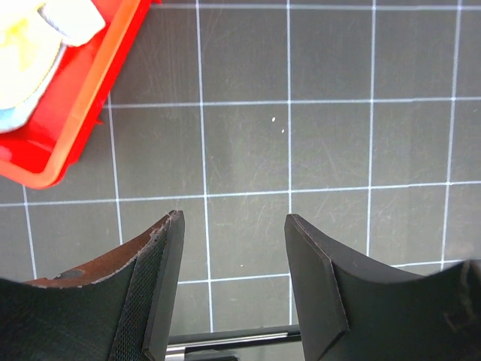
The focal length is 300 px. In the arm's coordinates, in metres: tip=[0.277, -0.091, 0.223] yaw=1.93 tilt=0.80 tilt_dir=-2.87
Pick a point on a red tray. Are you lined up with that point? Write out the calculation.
Red tray: pixel (37, 152)
Spot straight below the gripper: (221, 182)
Error right in the picture ~ -0.196 m
Error up in the picture ~ 0.036 m
Picture right, in the arm's axes = (cos(yaw), sin(yaw)) = (cos(1.93), sin(1.93)) = (-0.352, 0.936)
Picture up, in the arm's axes = (-sin(yaw), cos(yaw)) = (-0.936, -0.352)
Move = error right * picture right + error up * picture up = -0.196 * (-0.352, 0.936) + 0.036 * (-0.936, -0.352) = (0.035, -0.196) m
New position = tip + move = (0.277, -0.091) + (0.035, -0.196) = (0.312, -0.287) m
Distance to move = sqrt(0.035**2 + (-0.196)**2) = 0.199 m
Lined up (within 0.02 m)? 0.199 >= 0.02, so no
